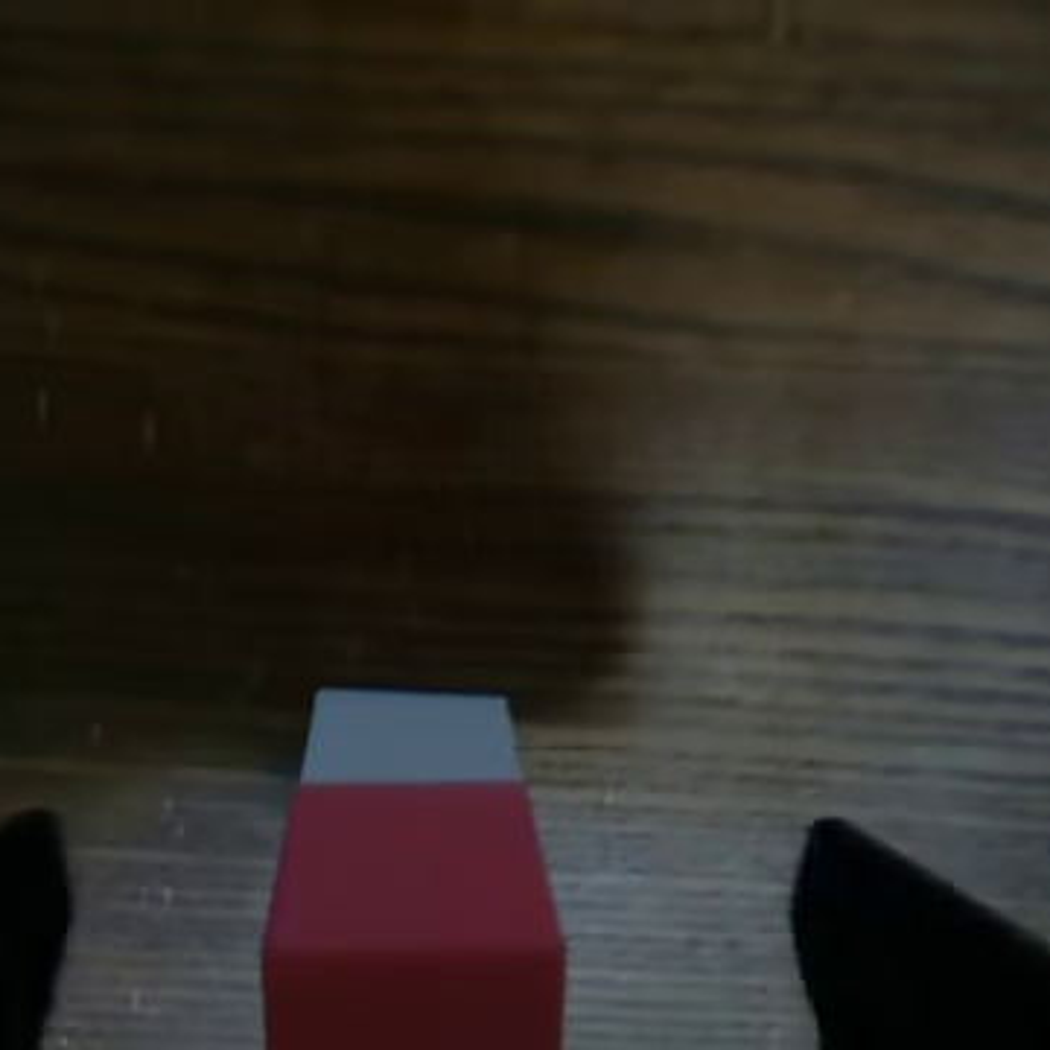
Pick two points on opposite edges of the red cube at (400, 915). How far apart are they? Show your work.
Physical size ≈ 2.5 cm
Endpoints: (272, 915), (555, 915)
Size in the image = 555 - 272 = 283 px
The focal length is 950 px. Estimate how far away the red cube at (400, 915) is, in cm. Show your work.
Distance from the camera = focal length · physical size / size in the image = 950 · 2.5 / 283 = 8.4 cm
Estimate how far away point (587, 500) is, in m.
0.12
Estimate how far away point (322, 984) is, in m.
0.08
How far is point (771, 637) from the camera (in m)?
0.13
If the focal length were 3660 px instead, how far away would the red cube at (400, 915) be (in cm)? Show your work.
Distance from the camera = focal length · physical size / size in the image = 3660 · 2.5 / 283 = 32.3 cm
